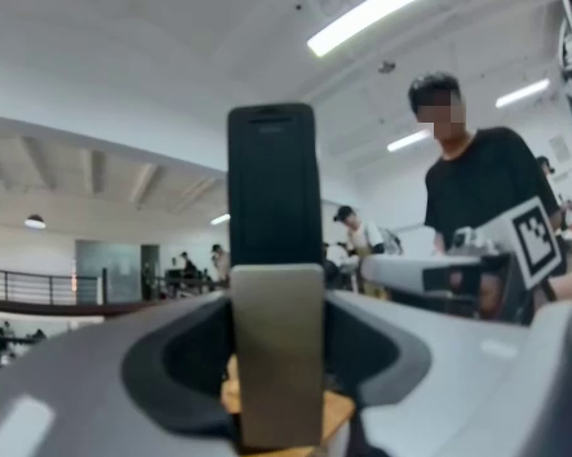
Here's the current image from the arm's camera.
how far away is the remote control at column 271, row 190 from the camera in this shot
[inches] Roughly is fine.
3 in
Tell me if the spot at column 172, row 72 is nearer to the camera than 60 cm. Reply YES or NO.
NO
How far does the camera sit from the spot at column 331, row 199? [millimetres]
3433 mm
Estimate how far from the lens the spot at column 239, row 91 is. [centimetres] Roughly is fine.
220 cm
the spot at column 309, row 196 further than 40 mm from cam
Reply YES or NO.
YES
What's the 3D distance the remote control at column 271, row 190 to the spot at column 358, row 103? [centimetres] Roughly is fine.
359 cm
